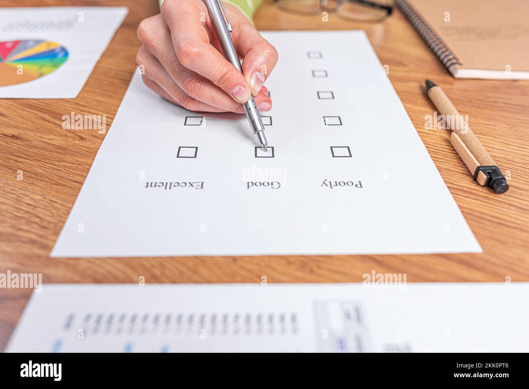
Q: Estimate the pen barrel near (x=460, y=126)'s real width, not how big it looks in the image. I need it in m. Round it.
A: I'd put it at 0.01 m.
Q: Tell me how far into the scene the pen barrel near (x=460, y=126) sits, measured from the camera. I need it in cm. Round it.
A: Its depth is about 41 cm.
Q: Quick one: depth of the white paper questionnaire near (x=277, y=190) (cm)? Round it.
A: 37 cm or so.
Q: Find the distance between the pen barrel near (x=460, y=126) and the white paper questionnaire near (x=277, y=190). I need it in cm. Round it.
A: About 14 cm.
